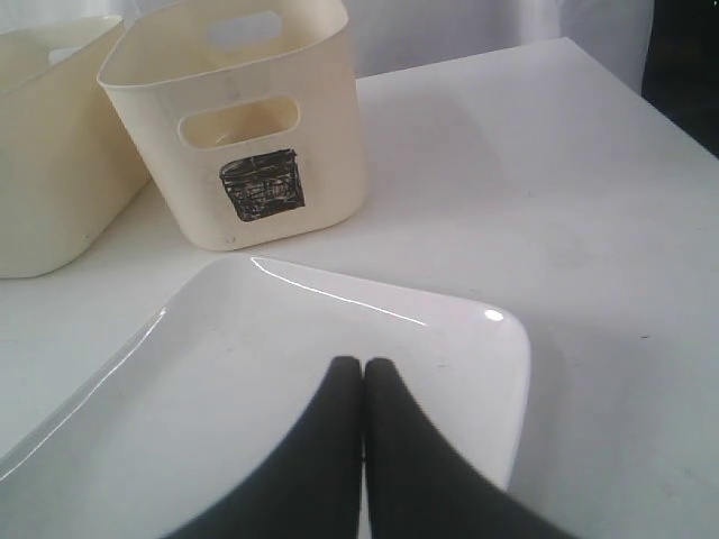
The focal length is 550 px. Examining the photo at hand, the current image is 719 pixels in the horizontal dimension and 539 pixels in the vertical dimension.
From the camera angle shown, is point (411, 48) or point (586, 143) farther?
point (411, 48)

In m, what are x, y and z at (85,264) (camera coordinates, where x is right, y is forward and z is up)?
(-0.239, 0.489, -0.014)

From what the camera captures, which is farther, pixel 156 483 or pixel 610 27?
pixel 610 27

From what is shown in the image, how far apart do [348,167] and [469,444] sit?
226mm

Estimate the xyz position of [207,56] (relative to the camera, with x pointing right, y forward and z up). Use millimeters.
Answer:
(-156, 577, 198)

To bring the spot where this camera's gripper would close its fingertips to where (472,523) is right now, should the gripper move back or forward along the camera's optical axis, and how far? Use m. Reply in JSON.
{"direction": "back", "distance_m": 0.058}

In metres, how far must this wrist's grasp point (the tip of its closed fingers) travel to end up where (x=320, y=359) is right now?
0.23

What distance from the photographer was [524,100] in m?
0.58

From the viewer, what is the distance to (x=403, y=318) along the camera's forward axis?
359 mm

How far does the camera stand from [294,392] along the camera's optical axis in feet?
1.08

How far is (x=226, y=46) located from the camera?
59.0 centimetres

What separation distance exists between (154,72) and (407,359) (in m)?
0.35

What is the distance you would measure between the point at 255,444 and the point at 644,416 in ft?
0.67

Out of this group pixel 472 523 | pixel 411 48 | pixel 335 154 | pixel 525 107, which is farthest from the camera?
pixel 411 48

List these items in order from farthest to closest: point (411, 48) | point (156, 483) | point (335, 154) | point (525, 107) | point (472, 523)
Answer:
point (411, 48) > point (525, 107) > point (335, 154) > point (156, 483) > point (472, 523)

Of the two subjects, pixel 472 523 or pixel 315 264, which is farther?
pixel 315 264

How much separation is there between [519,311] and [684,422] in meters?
0.11

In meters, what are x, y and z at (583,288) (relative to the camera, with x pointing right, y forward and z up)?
(0.144, 0.356, -0.025)

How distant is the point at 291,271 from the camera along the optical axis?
401mm

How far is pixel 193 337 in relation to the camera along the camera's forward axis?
38.3cm

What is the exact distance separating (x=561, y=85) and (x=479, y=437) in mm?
435

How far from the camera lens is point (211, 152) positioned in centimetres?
38.8

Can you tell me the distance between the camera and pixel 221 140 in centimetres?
58.4

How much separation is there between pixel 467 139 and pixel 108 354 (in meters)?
0.36

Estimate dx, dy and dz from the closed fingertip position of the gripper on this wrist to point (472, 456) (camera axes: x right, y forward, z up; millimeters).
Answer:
(58, 158, -72)

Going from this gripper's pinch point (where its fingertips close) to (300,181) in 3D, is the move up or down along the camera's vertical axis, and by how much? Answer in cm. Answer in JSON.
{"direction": "up", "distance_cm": 8.2}

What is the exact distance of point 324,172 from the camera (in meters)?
0.42
